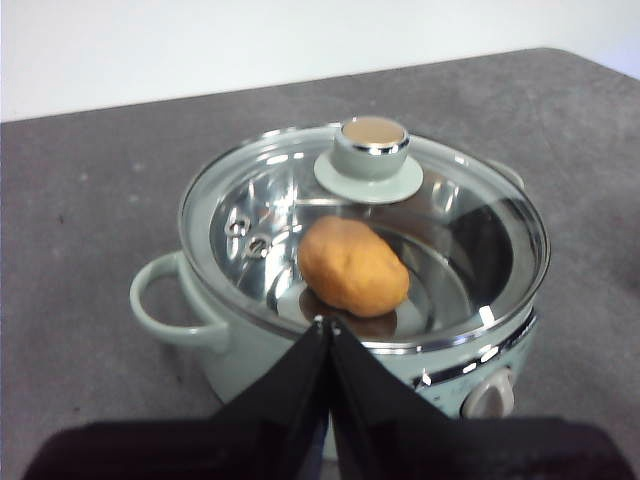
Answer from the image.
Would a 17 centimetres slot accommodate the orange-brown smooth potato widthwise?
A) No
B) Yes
B) Yes

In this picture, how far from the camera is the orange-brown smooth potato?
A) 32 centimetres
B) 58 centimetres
A) 32 centimetres

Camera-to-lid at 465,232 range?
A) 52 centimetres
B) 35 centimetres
B) 35 centimetres

